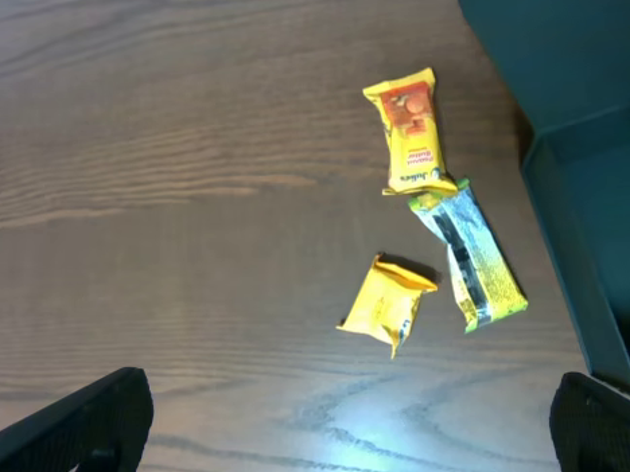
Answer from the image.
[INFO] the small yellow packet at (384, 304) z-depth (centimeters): 36.0
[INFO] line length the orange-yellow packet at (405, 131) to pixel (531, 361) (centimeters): 21.9
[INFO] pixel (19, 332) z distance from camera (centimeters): 50.4
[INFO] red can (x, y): no red can in view
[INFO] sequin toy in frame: no
